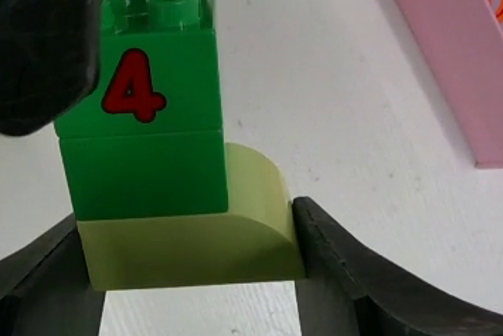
[request] Suppose the light green curved lego @ (244, 243) stays put and the green brick @ (156, 175) is blown away from it. Would the green brick @ (156, 175) drift to the right in the photo?
[reply] No
[request] Starting at the green brick @ (156, 175) in the picture, which direction, right or left, leads horizontally to the light green curved lego @ (244, 243)?
[reply] Right
